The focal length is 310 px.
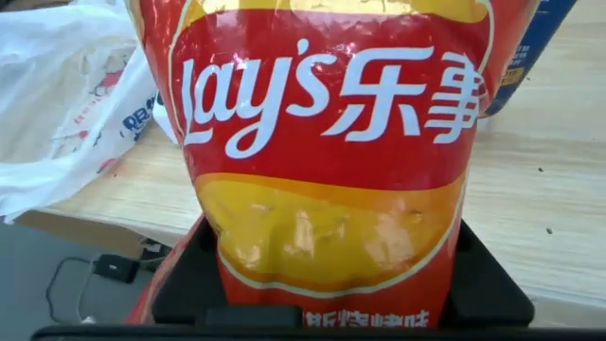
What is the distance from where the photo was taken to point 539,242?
0.255 m

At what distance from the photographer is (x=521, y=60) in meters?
0.222

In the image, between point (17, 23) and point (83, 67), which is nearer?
point (17, 23)

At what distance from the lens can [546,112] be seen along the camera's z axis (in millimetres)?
301

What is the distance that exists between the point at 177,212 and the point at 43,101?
32.5 centimetres

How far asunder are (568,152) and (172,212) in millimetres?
398

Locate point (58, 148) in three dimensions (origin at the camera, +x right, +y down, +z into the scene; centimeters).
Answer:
(-34.3, -3.5, 43.6)

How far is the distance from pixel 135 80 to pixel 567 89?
18.22 inches

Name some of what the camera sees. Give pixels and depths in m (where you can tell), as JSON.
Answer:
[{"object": "blue packet", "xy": [530, 47], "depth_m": 0.214}, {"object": "chips bag", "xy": [330, 142]}]

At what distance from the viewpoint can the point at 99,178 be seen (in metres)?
0.393

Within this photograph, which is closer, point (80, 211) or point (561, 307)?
point (561, 307)

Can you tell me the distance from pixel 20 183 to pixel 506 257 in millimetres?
516

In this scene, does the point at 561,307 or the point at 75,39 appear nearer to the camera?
the point at 561,307

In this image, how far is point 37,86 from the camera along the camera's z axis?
0.468m

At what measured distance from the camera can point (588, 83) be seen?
0.998ft

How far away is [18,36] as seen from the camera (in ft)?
1.368

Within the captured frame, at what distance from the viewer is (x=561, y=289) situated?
23.9 cm

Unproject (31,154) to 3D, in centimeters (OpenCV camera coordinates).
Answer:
(-38.2, -2.6, 43.8)
